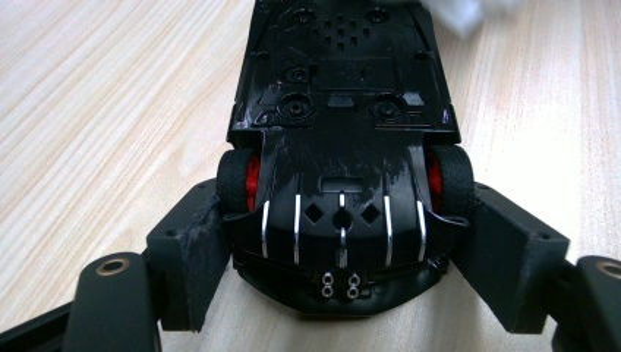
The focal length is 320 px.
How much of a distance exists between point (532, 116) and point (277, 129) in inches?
4.15

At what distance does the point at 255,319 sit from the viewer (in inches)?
4.09

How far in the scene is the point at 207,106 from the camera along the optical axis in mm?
153

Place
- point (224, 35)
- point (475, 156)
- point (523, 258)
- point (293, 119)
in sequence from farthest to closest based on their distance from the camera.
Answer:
point (224, 35)
point (475, 156)
point (293, 119)
point (523, 258)

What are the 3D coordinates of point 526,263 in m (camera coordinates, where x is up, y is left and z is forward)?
(-0.017, -0.043, 0.062)

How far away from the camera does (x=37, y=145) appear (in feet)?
0.516

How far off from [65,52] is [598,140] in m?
0.275

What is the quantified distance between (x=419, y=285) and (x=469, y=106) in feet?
0.273

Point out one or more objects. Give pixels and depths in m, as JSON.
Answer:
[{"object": "upturned toy car", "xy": [341, 147], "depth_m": 0.079}]

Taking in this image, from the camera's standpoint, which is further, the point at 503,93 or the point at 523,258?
the point at 503,93

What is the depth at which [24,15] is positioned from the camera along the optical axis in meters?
0.221

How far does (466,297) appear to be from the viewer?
98 millimetres

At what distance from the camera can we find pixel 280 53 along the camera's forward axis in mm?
99

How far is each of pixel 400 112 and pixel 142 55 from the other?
6.37 inches

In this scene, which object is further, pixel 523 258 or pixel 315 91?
pixel 315 91

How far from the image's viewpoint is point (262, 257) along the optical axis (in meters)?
0.082

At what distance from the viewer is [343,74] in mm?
92

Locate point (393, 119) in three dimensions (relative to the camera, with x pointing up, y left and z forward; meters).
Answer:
(0.015, -0.022, 0.083)
